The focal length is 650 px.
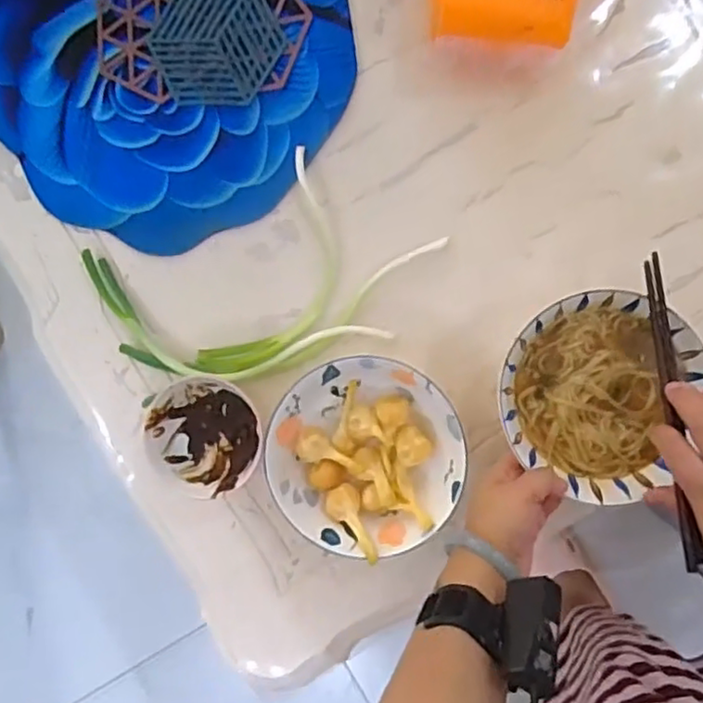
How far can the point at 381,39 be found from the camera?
627 mm

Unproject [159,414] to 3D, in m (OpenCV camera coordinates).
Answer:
(-0.180, 0.059, 0.606)

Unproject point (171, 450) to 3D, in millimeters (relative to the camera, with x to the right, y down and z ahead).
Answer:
(-174, 95, 624)

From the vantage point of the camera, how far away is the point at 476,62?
1.994 feet

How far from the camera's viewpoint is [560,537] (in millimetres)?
1069

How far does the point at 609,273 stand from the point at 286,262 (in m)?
0.306

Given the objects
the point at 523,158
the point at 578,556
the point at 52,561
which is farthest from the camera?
the point at 52,561

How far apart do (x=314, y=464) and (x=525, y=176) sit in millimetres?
335

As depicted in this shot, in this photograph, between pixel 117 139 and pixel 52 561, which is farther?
pixel 52 561

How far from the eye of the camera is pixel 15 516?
4.033 ft

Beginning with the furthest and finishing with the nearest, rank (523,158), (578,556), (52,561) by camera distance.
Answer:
(52,561), (578,556), (523,158)

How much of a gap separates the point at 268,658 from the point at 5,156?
1.908 ft

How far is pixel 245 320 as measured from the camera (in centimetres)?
64.1

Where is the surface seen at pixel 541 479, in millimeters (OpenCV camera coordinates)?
(151, 101, 515)

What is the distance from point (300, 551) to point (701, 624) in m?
0.819

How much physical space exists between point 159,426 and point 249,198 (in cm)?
24.0

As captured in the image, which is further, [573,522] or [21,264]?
[573,522]

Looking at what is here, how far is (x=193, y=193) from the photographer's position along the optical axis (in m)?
0.648

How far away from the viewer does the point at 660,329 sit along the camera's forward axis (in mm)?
523

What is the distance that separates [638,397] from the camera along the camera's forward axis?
558 mm

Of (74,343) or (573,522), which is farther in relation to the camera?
(573,522)

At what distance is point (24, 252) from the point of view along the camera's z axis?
66.4 centimetres

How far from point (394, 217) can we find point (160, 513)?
1.230 feet
